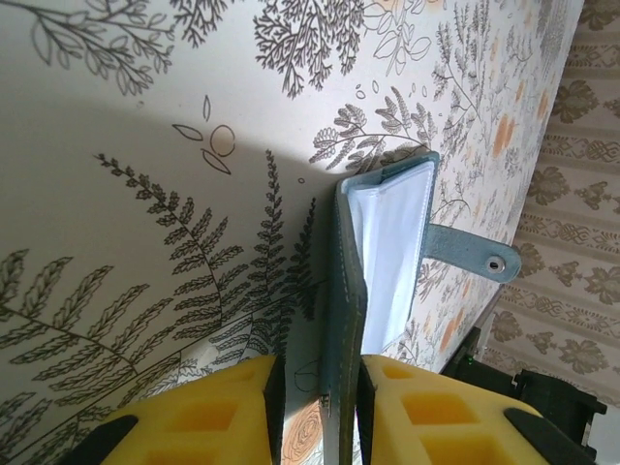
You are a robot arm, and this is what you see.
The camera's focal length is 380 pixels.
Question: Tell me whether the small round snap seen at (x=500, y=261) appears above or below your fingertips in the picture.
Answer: above

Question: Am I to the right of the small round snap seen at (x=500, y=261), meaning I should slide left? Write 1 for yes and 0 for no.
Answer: 0

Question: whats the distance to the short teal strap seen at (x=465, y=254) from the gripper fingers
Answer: 11.5 centimeters

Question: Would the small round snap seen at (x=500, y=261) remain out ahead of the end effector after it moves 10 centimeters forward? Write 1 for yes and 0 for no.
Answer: 0

